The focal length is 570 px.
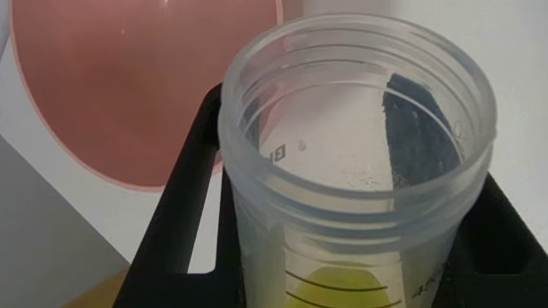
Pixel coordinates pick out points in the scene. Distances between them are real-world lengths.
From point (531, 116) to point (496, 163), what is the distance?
0.088 feet

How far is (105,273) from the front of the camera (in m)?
0.898

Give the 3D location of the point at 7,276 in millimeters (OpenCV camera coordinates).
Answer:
(-293, 134, 633)

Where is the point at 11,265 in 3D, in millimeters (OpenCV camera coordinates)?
(-283, 119, 621)

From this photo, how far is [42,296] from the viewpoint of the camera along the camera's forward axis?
75.0 cm

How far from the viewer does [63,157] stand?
0.395m

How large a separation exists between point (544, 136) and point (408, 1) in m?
0.087

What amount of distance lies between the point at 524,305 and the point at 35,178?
0.538 m

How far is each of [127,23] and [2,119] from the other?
6.34 inches

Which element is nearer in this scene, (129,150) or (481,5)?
(481,5)

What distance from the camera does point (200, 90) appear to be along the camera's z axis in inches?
12.37

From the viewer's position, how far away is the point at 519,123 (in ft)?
0.846

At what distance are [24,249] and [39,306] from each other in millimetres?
185

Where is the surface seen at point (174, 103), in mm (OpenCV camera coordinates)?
(-55, -28, 314)

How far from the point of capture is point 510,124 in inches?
10.23

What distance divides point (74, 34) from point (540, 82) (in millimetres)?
229

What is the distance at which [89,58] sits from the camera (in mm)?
303

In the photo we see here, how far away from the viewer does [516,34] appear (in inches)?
9.81

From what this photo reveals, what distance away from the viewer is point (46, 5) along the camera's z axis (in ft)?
0.928
